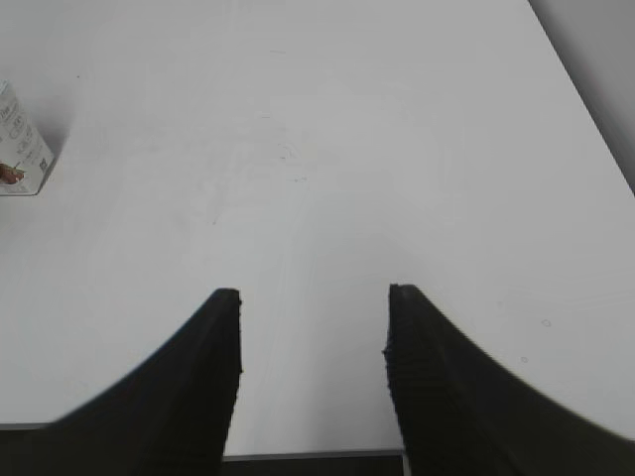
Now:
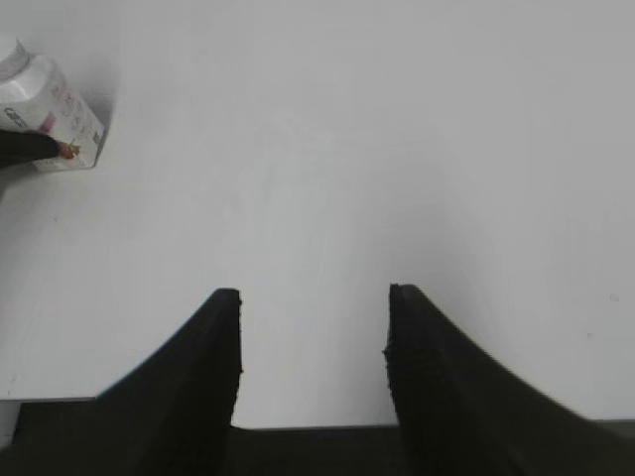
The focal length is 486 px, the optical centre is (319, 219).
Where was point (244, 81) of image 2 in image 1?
[200, 118]
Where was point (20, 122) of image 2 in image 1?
out of view
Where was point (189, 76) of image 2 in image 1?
[145, 111]
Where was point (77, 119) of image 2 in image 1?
[25, 144]
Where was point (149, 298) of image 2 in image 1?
[84, 326]
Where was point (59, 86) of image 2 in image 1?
[9, 108]
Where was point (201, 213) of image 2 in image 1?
[148, 241]
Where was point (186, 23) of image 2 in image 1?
[146, 63]
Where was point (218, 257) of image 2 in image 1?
[162, 284]
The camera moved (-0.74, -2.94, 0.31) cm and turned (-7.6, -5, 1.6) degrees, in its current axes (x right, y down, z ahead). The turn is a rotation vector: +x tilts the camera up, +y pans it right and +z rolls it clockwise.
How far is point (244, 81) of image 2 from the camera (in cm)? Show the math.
Match in image 1: (200, 118)
Lens distortion: small
Corrected for the turn = (200, 118) rotated by (7.6, 5, -1.6) degrees = (237, 54)
Disparity in y = 54 - 81 = -27 px
Pixels from centre = 54 - 219 = -165 px
Depth = (focal length * move down - pixels from centre * move ahead) / disparity = (486 * (-2.94) - (-165) * 0.31) / (-27) = (-1428.84 - (-51.15)) / (-27) = -1377.69 / (-27) = 51.0 cm
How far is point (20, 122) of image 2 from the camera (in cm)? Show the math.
Match in image 1: out of view, so can't triangulate
Depth by eye ≈ 40.6 cm
